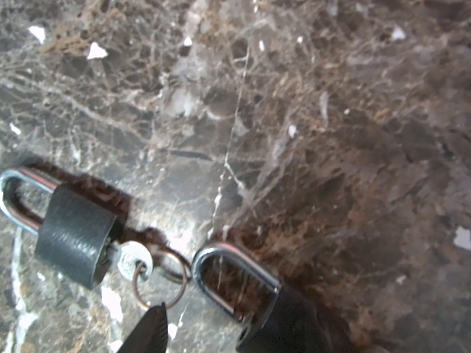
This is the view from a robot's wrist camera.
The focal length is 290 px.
**Question:** Reading the picture upward from its lower edge, which comes last, the lock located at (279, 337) or the dark padlock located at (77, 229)?
**Answer:** The dark padlock.

**Question:** If the camera pans left, does the small silver key located at (135, 253) leave the frame later or earlier than whatever is at the centre right now?
**Answer:** Later.

**Question:** If the shackle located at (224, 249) and the dark padlock swapped places, would the shackle end up farther left in the picture?
**Answer:** Yes.

**Question:** To crop the lock out of this picture while leaving the dark padlock in, which edge, left or right, should the crop come from?
**Answer:** Right.

**Question:** Suppose the image is a map with north at the bottom. Is the small silver key located at (135, 253) north of the lock?
**Answer:** No.

**Question:** If I nudge the lock away from the small silver key located at (135, 253), which way does it travel in the photo, left or right?
**Answer:** Right.

